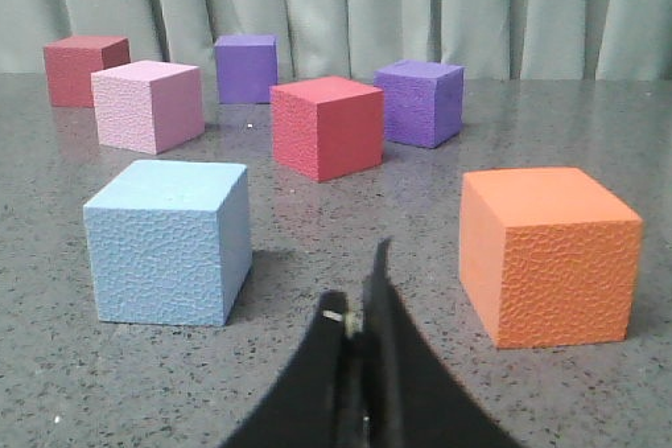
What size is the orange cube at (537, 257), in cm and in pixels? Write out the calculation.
Actual span ≈ 8.4 cm
Opposite edges: (460, 257), (639, 257)
Span in pixels = 639 − 460 = 179 px
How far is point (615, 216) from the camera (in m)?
0.27
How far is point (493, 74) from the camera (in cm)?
77.0
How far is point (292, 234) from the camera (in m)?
0.39
